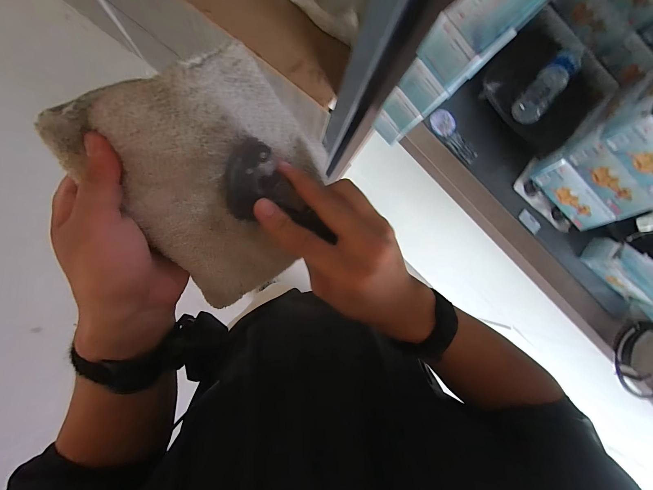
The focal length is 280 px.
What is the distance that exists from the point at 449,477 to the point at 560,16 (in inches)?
38.06

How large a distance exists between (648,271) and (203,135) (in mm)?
1023

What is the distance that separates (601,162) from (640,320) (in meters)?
0.523

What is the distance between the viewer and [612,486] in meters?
0.239

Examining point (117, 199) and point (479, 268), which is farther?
point (479, 268)

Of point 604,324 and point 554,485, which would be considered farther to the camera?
point 604,324

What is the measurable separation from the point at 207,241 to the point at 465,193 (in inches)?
27.87

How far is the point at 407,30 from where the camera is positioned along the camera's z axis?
1.534ft

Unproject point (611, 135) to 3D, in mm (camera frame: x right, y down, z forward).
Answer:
(557, -215, 547)

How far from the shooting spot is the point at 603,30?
0.636m

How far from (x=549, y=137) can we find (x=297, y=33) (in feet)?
2.265

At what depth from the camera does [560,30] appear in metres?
0.683

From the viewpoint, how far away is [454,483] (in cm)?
31.2

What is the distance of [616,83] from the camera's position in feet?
2.274

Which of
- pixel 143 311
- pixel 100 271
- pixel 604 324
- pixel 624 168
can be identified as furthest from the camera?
pixel 604 324

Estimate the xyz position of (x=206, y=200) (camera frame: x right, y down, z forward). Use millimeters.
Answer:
(-84, -31, 194)

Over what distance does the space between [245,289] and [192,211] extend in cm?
7.8

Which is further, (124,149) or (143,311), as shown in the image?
(143,311)

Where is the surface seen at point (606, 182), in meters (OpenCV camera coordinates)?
(0.605, -0.135, 0.605)

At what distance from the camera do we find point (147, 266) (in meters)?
0.189

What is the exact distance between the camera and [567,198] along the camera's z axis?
679 millimetres

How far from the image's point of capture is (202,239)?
0.199m

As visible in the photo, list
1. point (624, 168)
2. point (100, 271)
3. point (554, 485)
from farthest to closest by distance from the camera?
1. point (624, 168)
2. point (554, 485)
3. point (100, 271)
